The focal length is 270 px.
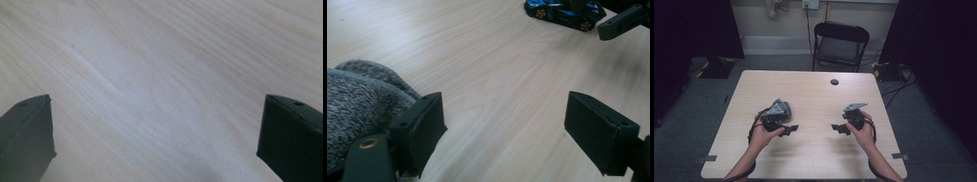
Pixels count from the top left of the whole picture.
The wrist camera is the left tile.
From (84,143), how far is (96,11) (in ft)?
0.342

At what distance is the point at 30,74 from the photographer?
18.2 centimetres

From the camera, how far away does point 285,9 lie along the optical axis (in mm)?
204

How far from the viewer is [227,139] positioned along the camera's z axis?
0.161 meters

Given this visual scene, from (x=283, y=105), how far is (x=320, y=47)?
12.4 centimetres

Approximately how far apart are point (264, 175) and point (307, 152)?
7.9 cm

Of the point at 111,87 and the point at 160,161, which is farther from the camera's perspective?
the point at 111,87

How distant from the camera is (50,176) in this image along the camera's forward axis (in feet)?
0.496

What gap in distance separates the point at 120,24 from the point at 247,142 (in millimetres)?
119

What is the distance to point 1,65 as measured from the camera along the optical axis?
186 millimetres

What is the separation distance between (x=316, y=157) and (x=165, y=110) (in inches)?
3.96

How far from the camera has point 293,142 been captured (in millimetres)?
85

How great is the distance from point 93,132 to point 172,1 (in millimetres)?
115

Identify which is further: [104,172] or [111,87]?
[111,87]

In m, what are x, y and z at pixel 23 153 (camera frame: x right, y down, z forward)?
(-0.038, 0.017, 0.072)

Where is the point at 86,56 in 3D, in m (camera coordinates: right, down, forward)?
(-0.053, -0.024, 0.188)

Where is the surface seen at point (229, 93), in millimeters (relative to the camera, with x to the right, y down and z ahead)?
(41, 2, 174)

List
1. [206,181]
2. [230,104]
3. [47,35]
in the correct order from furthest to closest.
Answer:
[47,35] → [230,104] → [206,181]

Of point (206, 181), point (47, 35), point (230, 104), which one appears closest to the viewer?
point (206, 181)

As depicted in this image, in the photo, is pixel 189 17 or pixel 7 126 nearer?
pixel 7 126

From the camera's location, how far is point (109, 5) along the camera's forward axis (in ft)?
0.688

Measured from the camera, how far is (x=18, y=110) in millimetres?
80

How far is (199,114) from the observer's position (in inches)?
6.61
